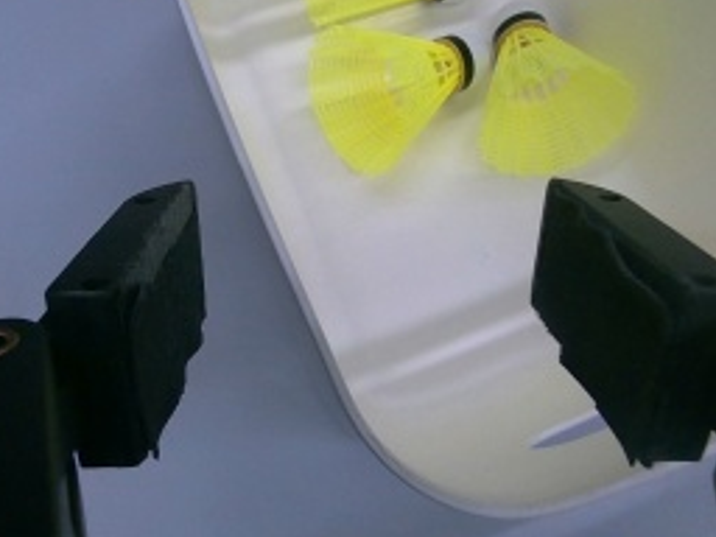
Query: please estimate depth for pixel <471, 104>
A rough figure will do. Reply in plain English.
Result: The distance from the camera to pixel <471, 104> is 30 cm.
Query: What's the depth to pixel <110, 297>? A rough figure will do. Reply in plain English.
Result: From the viewpoint of this photo, pixel <110, 297> is 7 cm away.
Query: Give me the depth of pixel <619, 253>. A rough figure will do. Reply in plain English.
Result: Pixel <619, 253> has a depth from the camera of 9 cm.
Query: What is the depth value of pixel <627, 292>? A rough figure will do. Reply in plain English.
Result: Seen from the camera, pixel <627, 292> lies at a depth of 8 cm.
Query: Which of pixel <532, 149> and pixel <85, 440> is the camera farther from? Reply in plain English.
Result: Of pixel <532, 149> and pixel <85, 440>, the one farther from the camera is pixel <532, 149>.
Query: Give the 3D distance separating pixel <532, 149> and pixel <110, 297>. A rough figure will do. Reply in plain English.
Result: Going straight from pixel <532, 149> to pixel <110, 297> covers 24 cm.
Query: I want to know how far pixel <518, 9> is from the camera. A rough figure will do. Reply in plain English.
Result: Looking through the camera, pixel <518, 9> is about 29 cm away.
